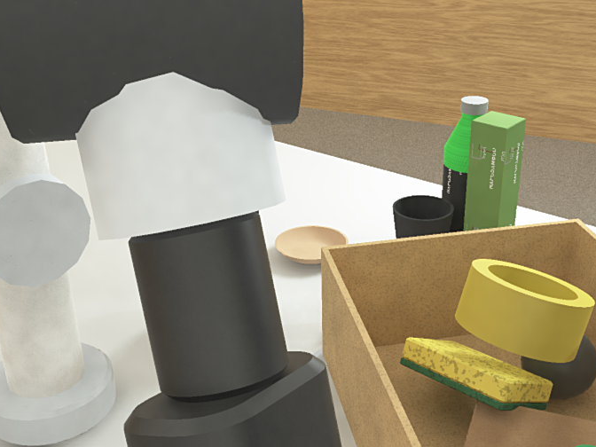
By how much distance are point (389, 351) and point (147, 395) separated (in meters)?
0.24

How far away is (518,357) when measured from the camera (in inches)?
31.26

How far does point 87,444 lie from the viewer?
0.70 m

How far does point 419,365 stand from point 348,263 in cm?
12.3

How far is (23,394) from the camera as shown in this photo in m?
0.71

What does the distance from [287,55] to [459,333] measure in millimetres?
636

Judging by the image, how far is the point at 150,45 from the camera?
0.23m

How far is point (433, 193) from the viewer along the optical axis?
1156 millimetres

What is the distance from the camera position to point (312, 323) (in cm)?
86.5

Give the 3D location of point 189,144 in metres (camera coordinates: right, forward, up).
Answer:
(-0.032, 0.236, 0.023)

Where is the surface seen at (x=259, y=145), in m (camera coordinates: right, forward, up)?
(-0.012, 0.252, 0.024)

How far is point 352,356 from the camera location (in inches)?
26.42

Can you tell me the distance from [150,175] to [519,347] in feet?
1.53

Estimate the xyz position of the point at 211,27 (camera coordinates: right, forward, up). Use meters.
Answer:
(-0.024, 0.228, 0.055)

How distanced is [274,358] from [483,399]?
1.406 feet

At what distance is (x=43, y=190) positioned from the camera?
623 mm

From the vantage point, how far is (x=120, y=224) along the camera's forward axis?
9.59 inches

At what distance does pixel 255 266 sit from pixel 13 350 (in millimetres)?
494
